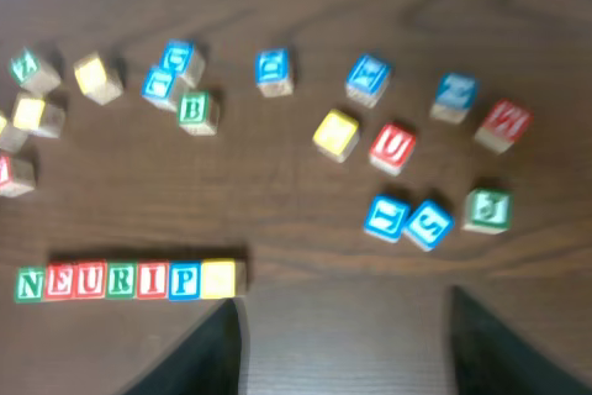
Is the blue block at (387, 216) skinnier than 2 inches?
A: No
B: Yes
B
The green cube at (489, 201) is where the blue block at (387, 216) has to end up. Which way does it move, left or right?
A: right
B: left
A
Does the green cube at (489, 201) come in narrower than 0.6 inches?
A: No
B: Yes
A
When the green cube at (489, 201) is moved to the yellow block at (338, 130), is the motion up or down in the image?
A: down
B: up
B
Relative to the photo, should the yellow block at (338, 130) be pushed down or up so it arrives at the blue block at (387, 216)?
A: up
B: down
B
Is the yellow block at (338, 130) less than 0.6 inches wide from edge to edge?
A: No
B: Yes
A
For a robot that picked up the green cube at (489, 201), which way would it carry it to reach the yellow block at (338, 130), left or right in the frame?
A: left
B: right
A
